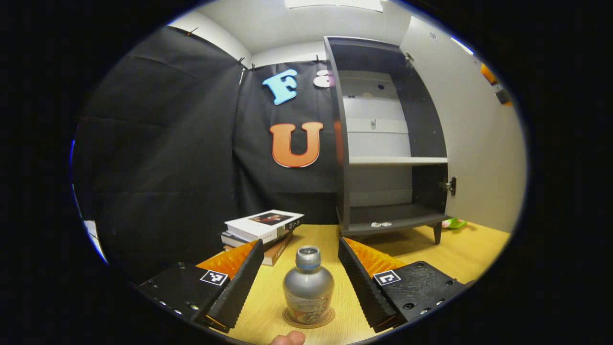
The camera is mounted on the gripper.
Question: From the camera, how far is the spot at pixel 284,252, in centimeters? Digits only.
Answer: 45.1

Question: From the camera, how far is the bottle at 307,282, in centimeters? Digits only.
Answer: 11.5

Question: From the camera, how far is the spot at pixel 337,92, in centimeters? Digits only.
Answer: 34.7

